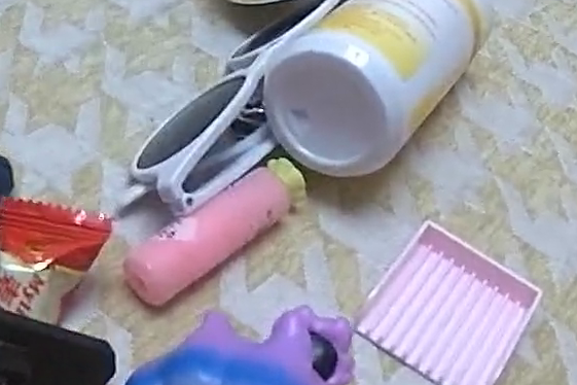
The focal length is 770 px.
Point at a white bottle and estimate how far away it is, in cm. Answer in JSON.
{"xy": [356, 83], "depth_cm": 20.3}
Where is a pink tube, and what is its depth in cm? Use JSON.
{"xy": [208, 237], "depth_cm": 20.6}
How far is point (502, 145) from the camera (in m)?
0.268
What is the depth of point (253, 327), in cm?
20.8
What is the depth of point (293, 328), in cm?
14.2
